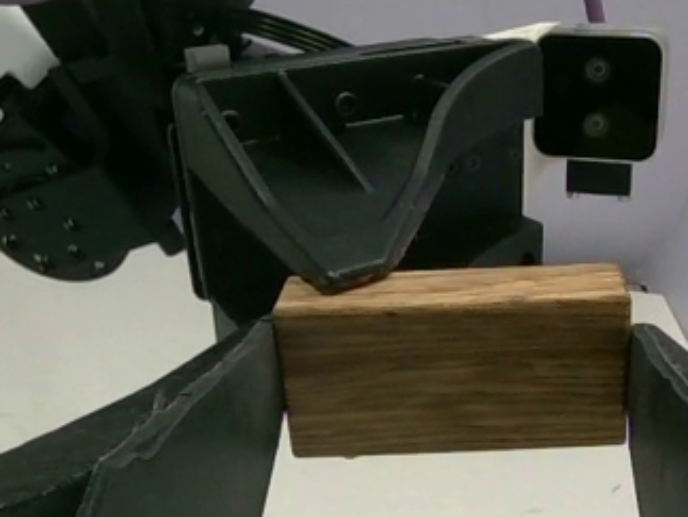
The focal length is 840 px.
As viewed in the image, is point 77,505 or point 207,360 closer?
point 77,505

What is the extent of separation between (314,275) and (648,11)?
673 millimetres

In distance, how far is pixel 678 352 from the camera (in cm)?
12.0

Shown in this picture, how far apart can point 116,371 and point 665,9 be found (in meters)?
0.555

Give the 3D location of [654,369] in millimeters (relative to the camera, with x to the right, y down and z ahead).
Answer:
(44, 16, 113)

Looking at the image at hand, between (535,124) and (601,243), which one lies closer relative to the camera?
(535,124)

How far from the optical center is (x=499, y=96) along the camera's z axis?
8.95 inches

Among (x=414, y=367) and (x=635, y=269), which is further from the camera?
(x=635, y=269)

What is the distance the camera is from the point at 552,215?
877 millimetres

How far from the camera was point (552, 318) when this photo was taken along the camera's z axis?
0.450ft

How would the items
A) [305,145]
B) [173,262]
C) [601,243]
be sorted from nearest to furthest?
[305,145]
[173,262]
[601,243]

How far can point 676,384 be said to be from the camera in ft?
0.345

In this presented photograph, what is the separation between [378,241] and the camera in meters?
0.161

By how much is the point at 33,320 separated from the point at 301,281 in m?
0.552

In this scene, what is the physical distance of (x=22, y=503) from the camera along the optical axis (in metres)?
0.068

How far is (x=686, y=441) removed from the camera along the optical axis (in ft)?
0.285

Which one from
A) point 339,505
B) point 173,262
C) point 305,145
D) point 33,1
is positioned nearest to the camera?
point 305,145

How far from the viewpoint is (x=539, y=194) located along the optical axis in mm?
855

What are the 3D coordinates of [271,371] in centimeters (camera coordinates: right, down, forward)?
(-1.0, 1.6, 12.1)

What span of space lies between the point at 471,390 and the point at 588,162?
15.3cm

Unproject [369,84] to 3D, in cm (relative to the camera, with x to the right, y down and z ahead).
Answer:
(0.7, -4.7, 22.5)

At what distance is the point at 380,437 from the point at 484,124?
10.5cm

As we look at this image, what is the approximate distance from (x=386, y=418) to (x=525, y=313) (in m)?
0.031
